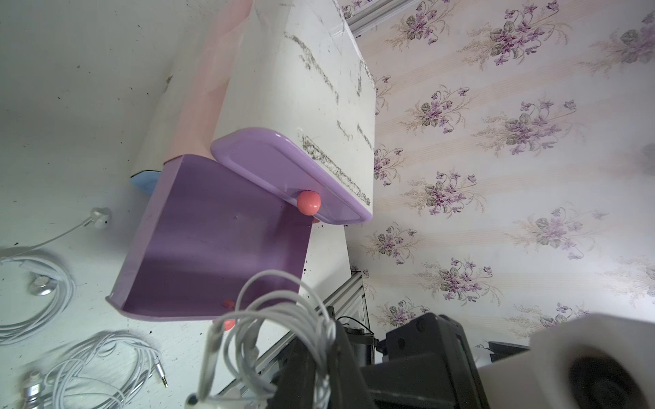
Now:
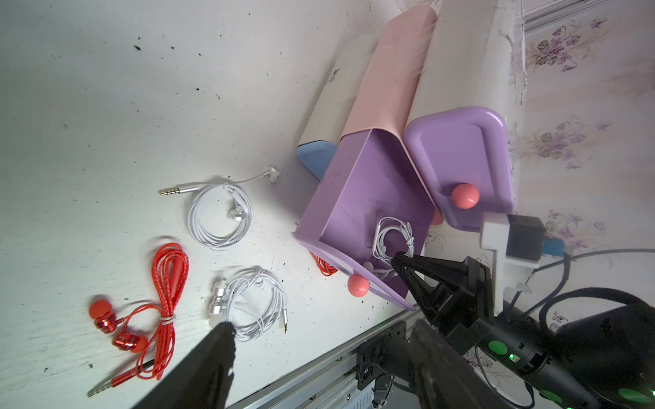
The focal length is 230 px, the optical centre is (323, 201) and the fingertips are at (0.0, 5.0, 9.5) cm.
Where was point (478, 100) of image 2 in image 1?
[258, 118]
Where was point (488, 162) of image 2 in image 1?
[305, 172]
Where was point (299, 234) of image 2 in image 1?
[111, 301]
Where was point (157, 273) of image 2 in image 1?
out of view
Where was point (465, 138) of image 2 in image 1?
[267, 155]
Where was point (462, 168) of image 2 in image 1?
[290, 178]
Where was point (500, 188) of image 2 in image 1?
[335, 190]
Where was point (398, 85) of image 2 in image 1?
[210, 98]
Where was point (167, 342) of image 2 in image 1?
out of view
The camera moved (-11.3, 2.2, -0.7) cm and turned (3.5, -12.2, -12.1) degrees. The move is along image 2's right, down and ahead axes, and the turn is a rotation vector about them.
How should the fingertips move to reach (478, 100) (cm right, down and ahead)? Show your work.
Same point in image 1: (258, 118)
Lens distortion: small
Without the rotation = (258, 118) rotated by (-3.5, 12.2, 12.1) degrees = (325, 129)
Disparity in x = 325 - 478 = -153 px
Pixels from centre = 325 - 323 = 2 px
Depth = (focal length * move right - pixels from centre * move ahead) / disparity = (230 * (-11.3) - 2 * (-0.7)) / (-153) = (-2599 - (-1.4)) / (-153) = -2597.6 / (-153) = 17.0 cm
Right of the camera ~ 11.5 cm
Down from the camera ~ -7.0 cm
From the fingertips = (right, down, depth) - fingertips = (11.5, -7.0, 17.0) - (0.0, 5.0, 9.5) = (11.5, -12.0, 7.5) cm
Between the fingers? no
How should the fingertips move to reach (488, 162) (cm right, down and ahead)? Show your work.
Same point in image 1: (305, 172)
Lens distortion: small
Without the rotation = (305, 172) rotated by (-3.5, 12.2, 12.1) degrees = (359, 188)
Disparity in x = 359 - 488 = -129 px
Pixels from centre = 359 - 323 = 36 px
Depth = (focal length * move right - pixels from centre * move ahead) / disparity = (230 * (-11.3) - 36 * (-0.7)) / (-129) = (-2599 - (-25.2)) / (-129) = -2573.8 / (-129) = 20.0 cm
Right of the camera ~ 14.4 cm
Down from the camera ~ -3.2 cm
From the fingertips = (right, down, depth) - fingertips = (14.4, -3.2, 20.0) - (0.0, 5.0, 9.5) = (14.4, -8.2, 10.5) cm
Between the fingers? no
